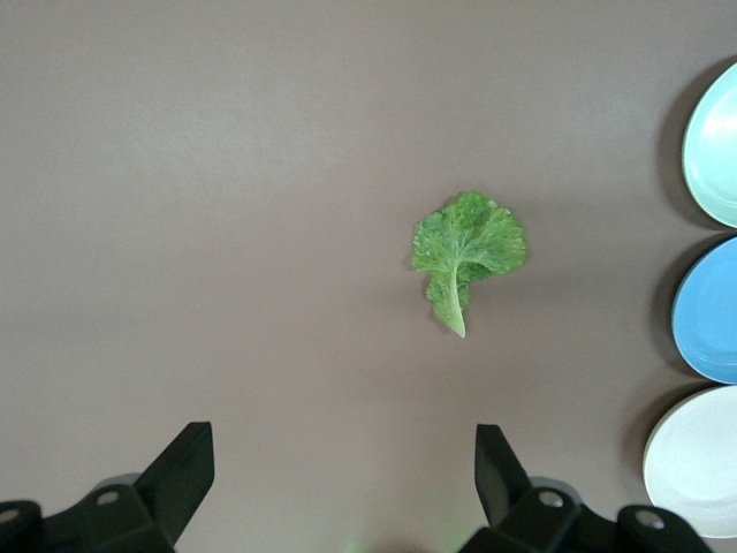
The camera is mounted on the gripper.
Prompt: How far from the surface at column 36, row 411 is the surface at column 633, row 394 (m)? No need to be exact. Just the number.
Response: 0.81

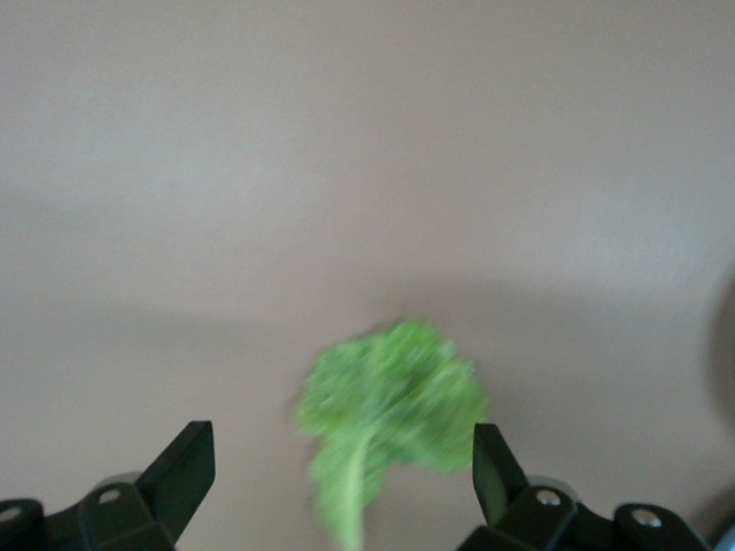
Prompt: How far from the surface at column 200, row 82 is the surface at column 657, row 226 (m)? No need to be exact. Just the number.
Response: 0.34

